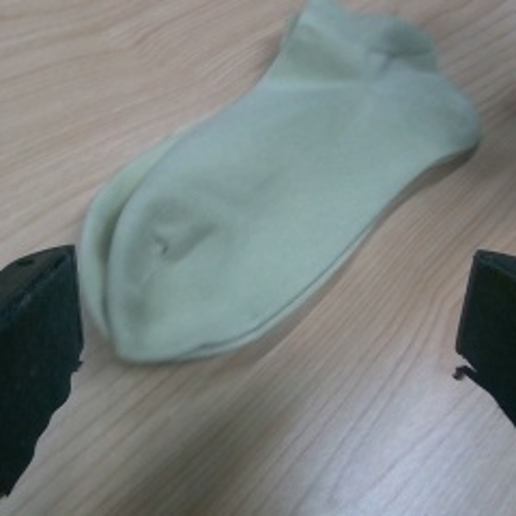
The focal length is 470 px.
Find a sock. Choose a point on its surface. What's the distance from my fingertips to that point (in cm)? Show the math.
Where the fingertips would meet: at (267, 289), depth ≈ 11.4 cm
Sock: at (228, 220), depth ≈ 15.5 cm
Ahead = object depth - fingertip depth = 15.5 - 11.4 = 4.1 cm
Right of the fingertips ≈ -0.9 cm
Down from the fingertips ≈ -2.0 cm
Straight-line distance = sqrt(ahead^2 + right^2 + down^2) = sqrt(4.1^2 + (-0.9)^2 + (-2.0)^2) = 4.6 cm
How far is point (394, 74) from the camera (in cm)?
20.6
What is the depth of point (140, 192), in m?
0.142
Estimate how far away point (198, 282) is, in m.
0.147
